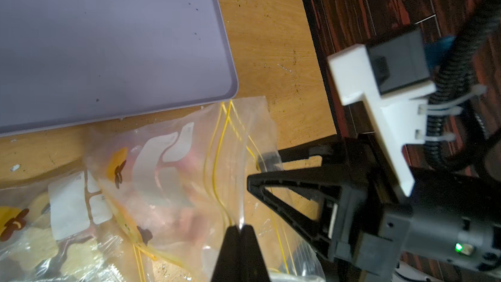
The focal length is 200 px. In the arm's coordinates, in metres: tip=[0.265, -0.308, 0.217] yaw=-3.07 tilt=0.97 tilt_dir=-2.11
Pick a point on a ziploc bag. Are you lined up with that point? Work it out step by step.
Ziploc bag: at (36, 239)
Going straight down, the gripper lands at: (211, 228)
Gap right in the picture ≈ -0.078 m
Gap up in the picture ≈ -0.020 m
Picture right, in the arm's axes = (cos(yaw), sin(yaw)) = (cos(-3.07), sin(-3.07)) = (-0.997, -0.072)
Picture up, in the arm's axes = (-sin(yaw), cos(yaw)) = (0.072, -0.997)
Move = gap right * picture right + gap up * picture up = -0.078 * (-0.997, -0.072) + (-0.020) * (0.072, -0.997) = (0.076, 0.026) m
New position = tip + move = (0.265, -0.308) + (0.076, 0.026) = (0.341, -0.282) m
Distance to move = sqrt(0.076^2 + 0.026^2) = 0.080 m
Lined up (within 0.02 m)? 0.080 >= 0.02, so no
